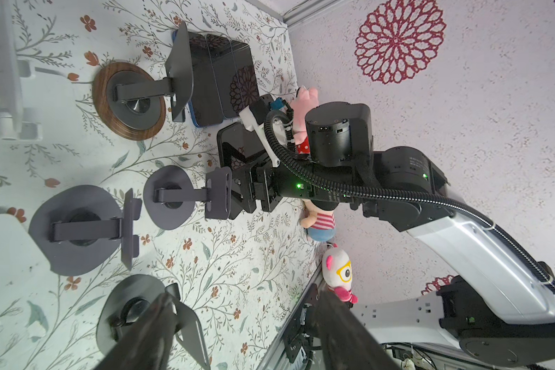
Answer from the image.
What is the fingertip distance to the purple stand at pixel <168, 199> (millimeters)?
Something like 245 mm.
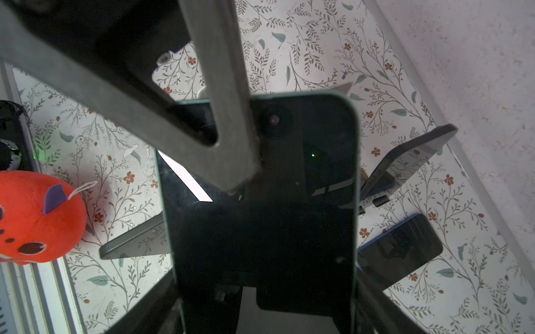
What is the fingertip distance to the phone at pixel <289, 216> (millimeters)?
Something like 43 mm.
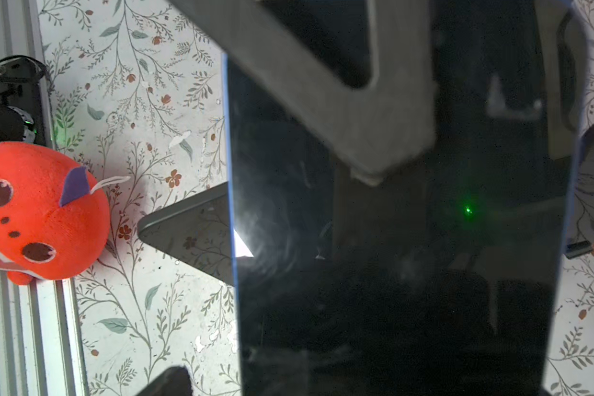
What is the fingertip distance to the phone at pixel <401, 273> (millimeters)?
Something like 45 mm.
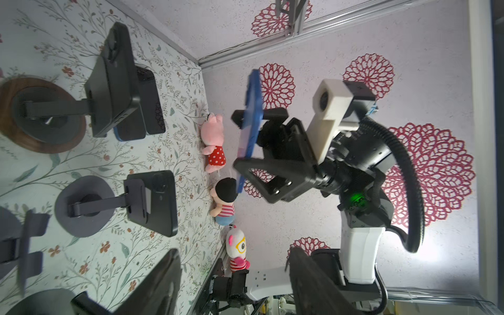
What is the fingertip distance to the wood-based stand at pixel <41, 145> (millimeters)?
Something like 291 mm.
